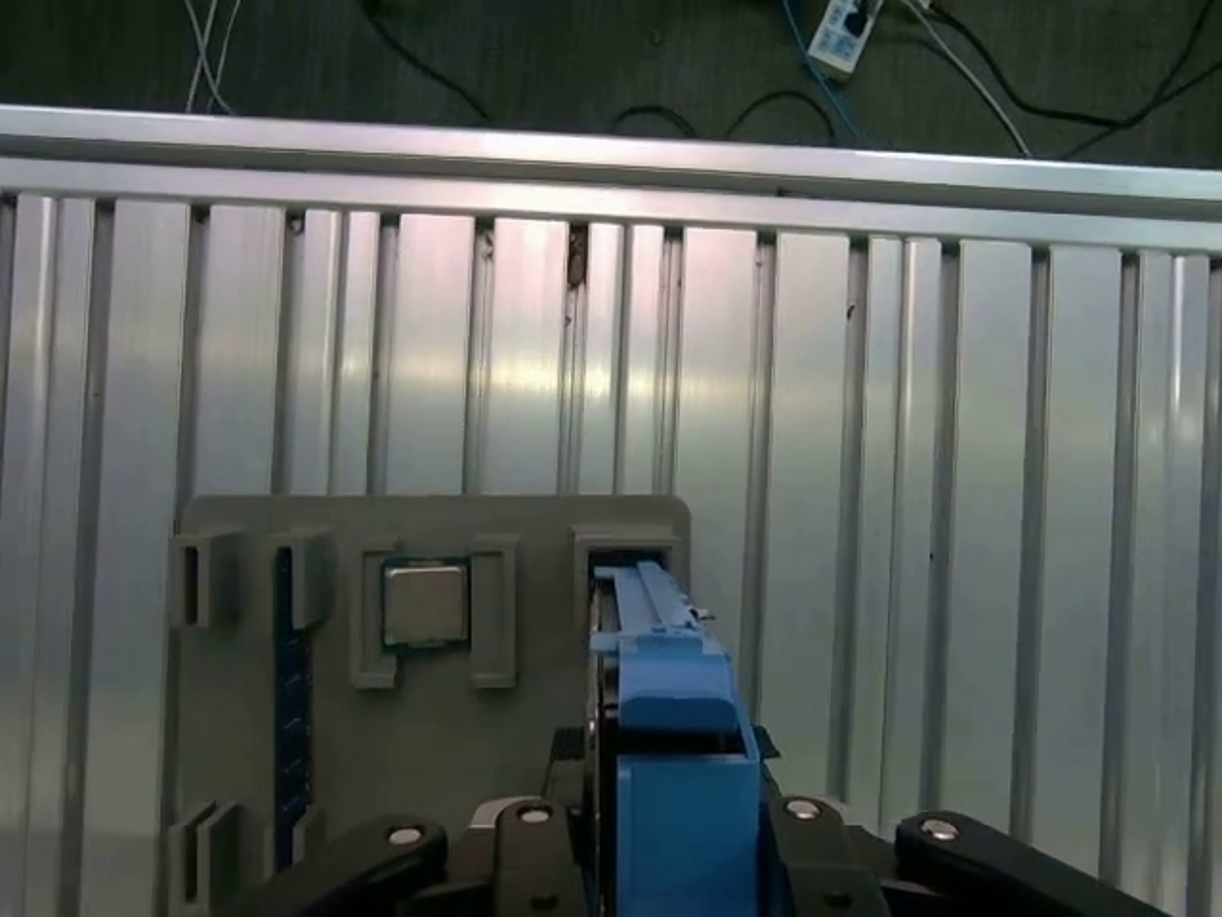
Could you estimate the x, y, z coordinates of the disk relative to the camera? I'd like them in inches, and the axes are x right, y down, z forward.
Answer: (0.3, 1.5, 4.5)
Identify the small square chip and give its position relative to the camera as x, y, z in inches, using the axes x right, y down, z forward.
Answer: (-2.8, 2.1, 11.8)
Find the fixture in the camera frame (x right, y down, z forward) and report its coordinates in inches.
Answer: (-5.7, 0.9, 12.1)
